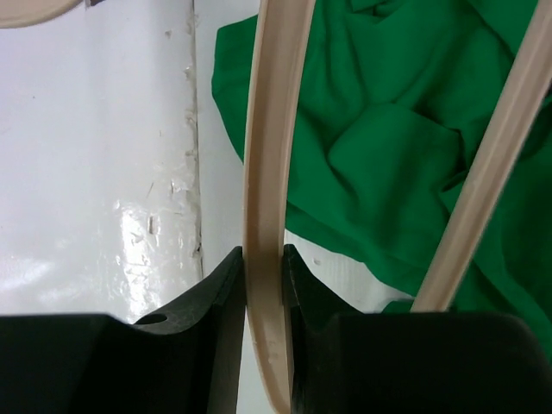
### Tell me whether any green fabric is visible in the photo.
Yes, there is.

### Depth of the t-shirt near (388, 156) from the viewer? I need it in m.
0.235

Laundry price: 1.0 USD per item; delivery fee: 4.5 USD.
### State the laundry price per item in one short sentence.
The laundry price is 1.0 USD per item.

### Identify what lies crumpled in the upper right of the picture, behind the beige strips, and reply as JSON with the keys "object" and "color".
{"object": "cloth", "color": "green"}

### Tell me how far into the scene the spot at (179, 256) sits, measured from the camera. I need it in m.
0.349

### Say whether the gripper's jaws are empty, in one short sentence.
No, the jaws are closed around a beige strip.

